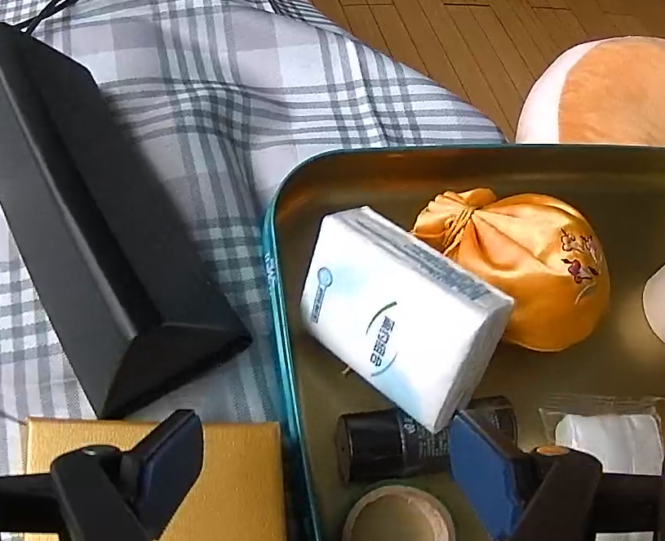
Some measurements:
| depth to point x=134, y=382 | 7.6 in |
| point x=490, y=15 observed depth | 39.1 in |
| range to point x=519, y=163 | 11.6 in |
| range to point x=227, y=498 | 7.0 in |
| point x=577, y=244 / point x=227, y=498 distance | 6.7 in |
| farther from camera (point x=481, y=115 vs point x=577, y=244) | point x=481, y=115 |
